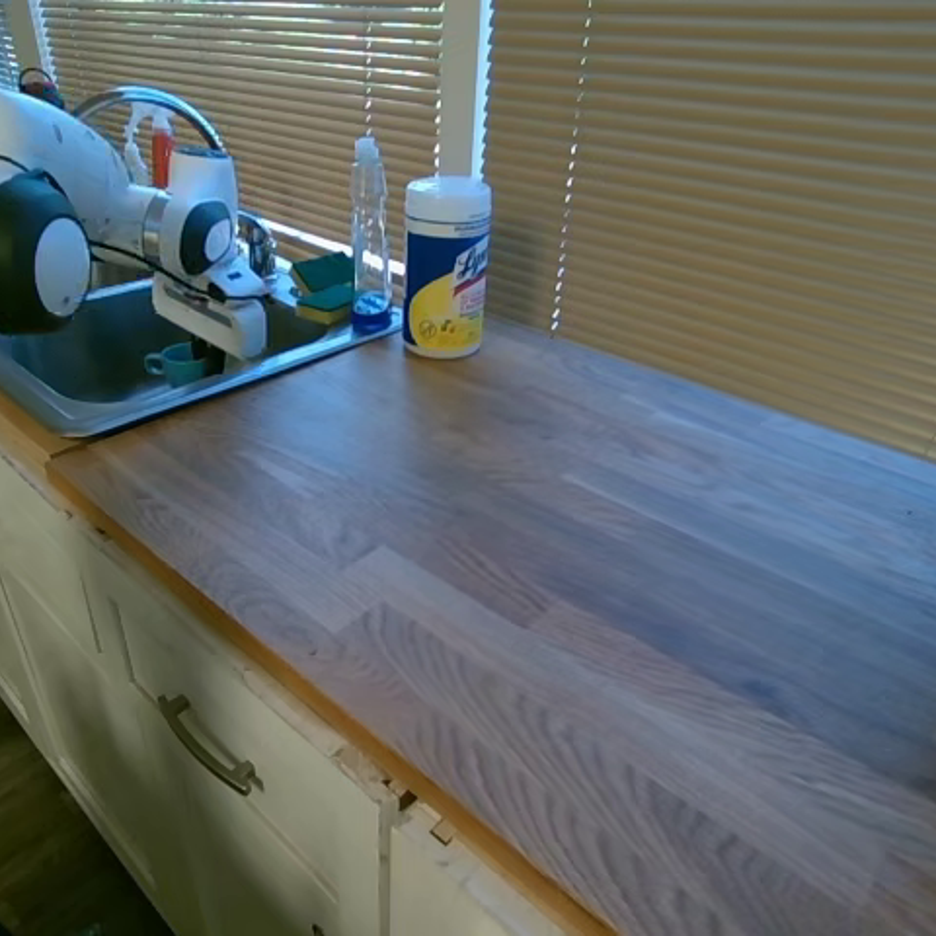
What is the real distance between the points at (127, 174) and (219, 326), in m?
0.358
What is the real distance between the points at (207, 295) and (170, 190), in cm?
14.8
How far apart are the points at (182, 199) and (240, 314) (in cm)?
16.5
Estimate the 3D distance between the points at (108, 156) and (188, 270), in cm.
24.6
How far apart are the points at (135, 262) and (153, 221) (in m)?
0.060
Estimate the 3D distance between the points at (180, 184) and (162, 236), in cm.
7.1
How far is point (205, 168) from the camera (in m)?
0.905
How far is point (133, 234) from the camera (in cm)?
87.1
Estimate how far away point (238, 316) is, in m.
0.988
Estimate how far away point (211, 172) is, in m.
0.909
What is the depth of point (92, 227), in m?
0.663
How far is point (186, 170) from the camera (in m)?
0.896
